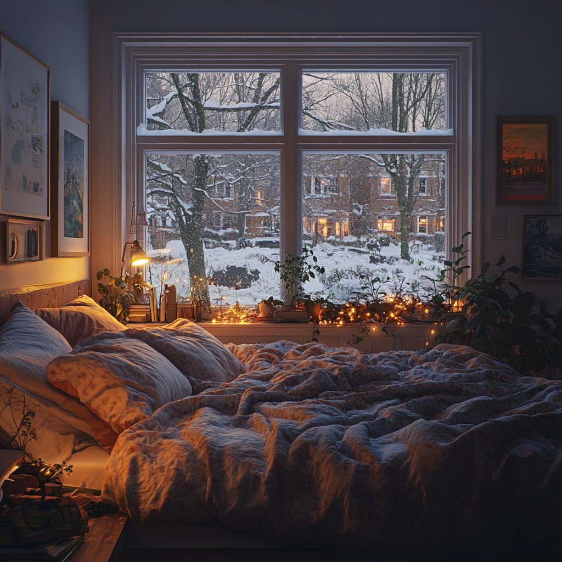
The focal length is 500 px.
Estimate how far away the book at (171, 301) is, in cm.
351.4
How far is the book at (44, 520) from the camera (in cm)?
127.6
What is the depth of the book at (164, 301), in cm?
351.6
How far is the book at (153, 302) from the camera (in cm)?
352.1
